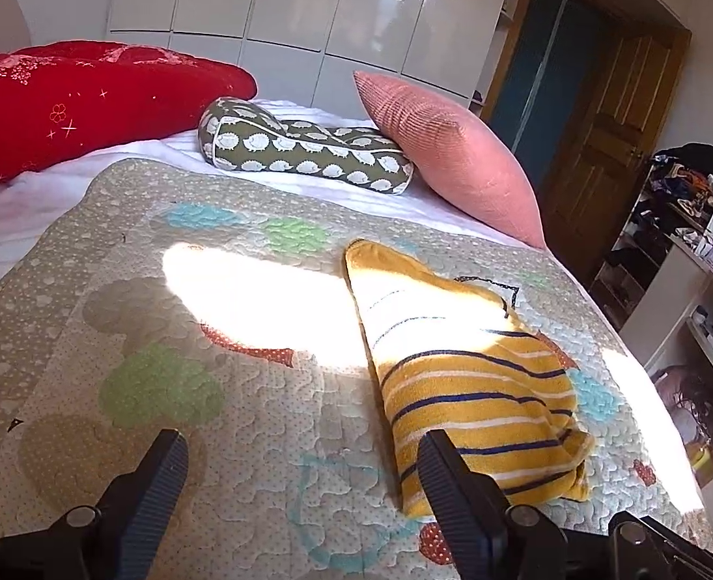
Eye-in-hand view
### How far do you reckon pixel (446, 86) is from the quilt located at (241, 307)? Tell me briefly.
The distance is about 209.4 centimetres.

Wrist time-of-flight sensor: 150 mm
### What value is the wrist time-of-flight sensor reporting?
150 mm

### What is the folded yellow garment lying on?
The yellow garment is lying on a quilted cover on the bed.

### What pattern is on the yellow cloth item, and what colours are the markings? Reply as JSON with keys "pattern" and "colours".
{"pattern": "stripes", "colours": ["navy blue", "white"]}

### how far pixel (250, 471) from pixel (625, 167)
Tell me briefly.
It's about 289.3 centimetres.

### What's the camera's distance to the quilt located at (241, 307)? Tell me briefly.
I'd estimate 37.4 centimetres.

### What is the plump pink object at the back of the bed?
A pink pillow

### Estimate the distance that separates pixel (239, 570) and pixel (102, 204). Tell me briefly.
Just about 47.3 centimetres.

